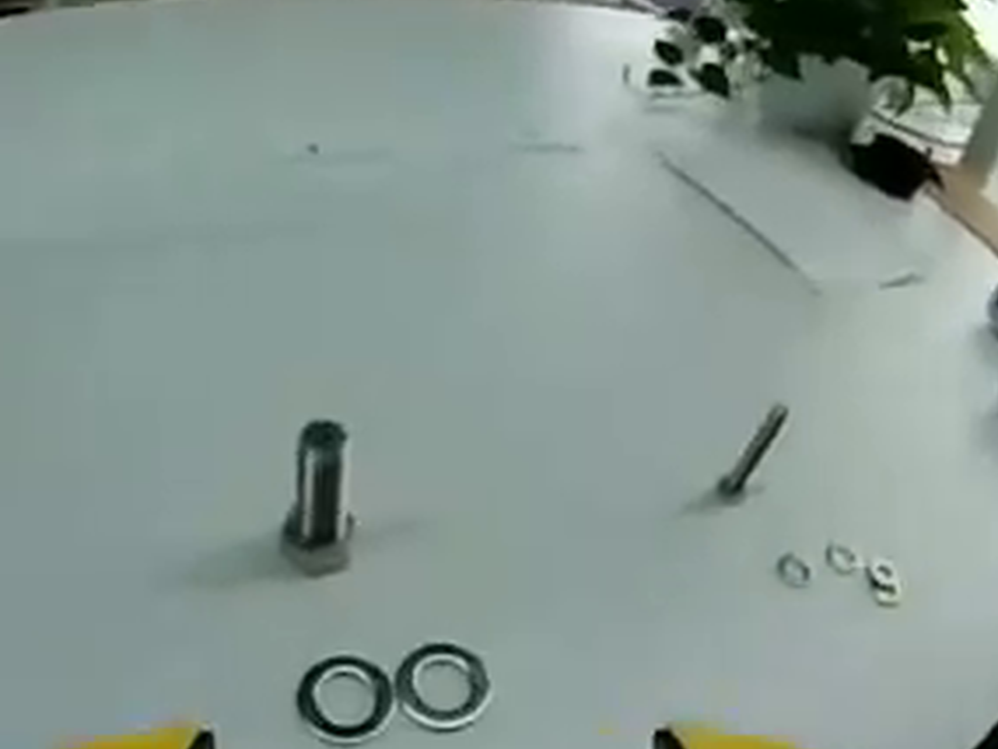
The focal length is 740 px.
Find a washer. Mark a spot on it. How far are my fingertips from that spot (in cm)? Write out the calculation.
Where the fingertips would meet: pixel (405, 696), depth ≈ 12.4 cm
Washer: pixel (432, 659), depth ≈ 27.6 cm
Ahead = object depth - fingertip depth = 27.6 - 12.4 = 15.2 cm
Right of the fingertips ≈ 0.7 cm
Down from the fingertips ≈ 4.6 cm
Distance = √(ahead² + right² + down²) = √(15.2² + 0.7² + 4.6²) = 15.9 cm
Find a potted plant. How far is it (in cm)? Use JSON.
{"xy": [838, 12], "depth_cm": 70.7}
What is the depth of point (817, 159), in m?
0.793
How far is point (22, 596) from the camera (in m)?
0.265
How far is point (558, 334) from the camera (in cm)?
43.5
